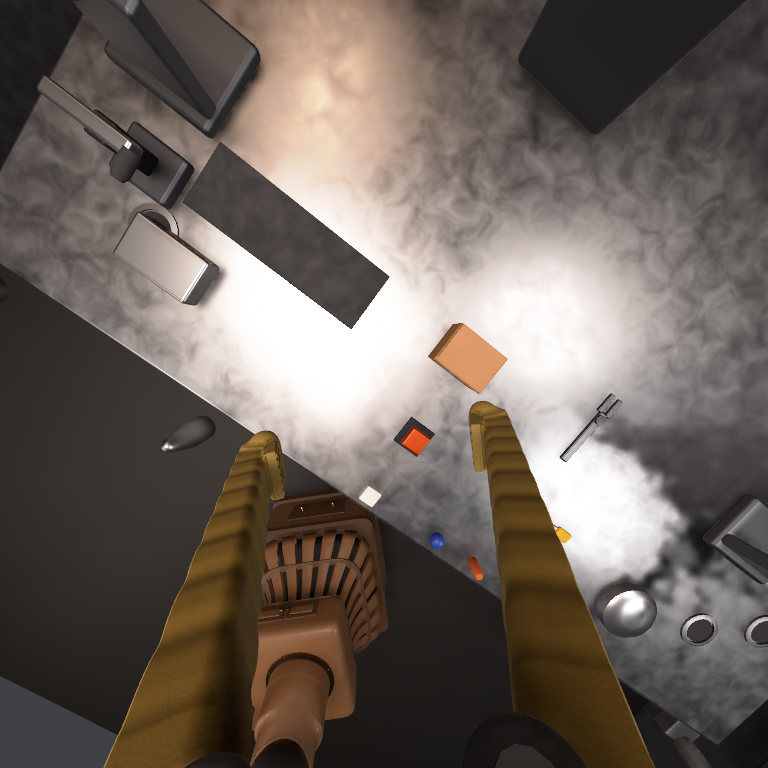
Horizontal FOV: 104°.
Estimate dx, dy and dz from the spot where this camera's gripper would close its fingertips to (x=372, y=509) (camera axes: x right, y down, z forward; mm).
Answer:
(-22, 261, 491)

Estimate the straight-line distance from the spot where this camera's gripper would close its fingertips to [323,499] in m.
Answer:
1.384

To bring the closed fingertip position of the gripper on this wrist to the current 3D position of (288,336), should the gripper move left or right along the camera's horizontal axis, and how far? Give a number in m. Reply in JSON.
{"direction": "left", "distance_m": 0.203}

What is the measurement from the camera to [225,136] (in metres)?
0.586

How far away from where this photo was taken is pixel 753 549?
2.189ft

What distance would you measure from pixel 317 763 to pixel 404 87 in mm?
3275

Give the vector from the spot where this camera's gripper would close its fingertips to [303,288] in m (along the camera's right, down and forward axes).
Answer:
(-0.165, -0.246, 0.401)

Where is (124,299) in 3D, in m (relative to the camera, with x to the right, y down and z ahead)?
(-0.550, -0.179, 0.629)

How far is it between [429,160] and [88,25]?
67.7cm

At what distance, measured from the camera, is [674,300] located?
26.00 inches

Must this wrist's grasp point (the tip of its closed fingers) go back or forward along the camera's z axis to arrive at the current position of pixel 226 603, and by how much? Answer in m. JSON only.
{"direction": "back", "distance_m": 0.150}

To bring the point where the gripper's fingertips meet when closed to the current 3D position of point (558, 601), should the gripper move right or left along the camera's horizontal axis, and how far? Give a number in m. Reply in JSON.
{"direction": "right", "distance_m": 0.045}

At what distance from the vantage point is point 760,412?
0.708 metres

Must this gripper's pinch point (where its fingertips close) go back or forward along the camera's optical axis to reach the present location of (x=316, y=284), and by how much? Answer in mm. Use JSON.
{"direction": "forward", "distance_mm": 401}

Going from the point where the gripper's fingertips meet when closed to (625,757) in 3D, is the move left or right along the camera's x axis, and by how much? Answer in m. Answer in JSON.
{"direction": "right", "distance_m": 0.040}

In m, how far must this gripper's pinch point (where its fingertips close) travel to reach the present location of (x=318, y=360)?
0.463

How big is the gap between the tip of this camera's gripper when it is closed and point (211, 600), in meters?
0.155

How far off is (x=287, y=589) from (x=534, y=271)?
1307 millimetres

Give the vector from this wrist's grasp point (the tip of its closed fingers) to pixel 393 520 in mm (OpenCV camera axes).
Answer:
(29, 290, 497)

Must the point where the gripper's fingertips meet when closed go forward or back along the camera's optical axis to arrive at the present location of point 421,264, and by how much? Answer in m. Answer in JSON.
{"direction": "forward", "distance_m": 0.405}
